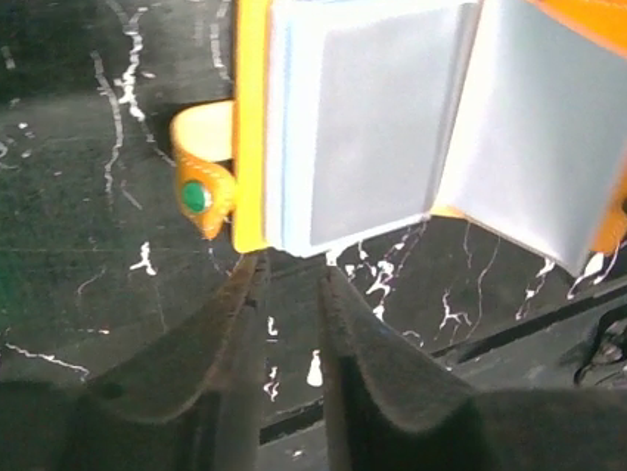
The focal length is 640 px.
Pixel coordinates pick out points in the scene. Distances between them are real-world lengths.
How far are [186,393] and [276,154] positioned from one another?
0.138m

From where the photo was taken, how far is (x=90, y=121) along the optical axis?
7.12 inches

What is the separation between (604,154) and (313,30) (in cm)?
10.4

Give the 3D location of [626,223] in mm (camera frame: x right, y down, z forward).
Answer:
(111, -4, 227)

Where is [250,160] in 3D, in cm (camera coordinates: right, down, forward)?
(-2.1, -2.5, 20.7)

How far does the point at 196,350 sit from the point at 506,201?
0.572ft

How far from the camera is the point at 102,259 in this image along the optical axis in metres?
0.216

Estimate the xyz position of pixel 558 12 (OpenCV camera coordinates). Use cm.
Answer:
(7.5, -6.8, 19.1)

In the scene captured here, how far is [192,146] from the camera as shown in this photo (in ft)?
0.650

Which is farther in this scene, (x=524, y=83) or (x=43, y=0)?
(x=524, y=83)

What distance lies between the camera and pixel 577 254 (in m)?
0.230

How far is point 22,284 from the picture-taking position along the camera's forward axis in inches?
8.22

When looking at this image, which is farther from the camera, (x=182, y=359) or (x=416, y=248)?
(x=416, y=248)

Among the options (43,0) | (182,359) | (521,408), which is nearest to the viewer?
(521,408)

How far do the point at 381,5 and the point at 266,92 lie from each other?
0.042 m

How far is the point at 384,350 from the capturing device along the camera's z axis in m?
0.092

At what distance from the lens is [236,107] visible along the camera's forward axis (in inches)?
7.65

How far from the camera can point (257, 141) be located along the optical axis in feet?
0.665

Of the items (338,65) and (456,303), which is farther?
(456,303)

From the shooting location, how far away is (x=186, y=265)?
9.24 inches

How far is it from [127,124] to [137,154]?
11 mm

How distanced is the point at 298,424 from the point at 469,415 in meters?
0.337

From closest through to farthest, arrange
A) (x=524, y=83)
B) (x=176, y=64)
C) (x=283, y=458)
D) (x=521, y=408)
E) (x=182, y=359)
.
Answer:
(x=521, y=408) < (x=182, y=359) < (x=176, y=64) < (x=524, y=83) < (x=283, y=458)
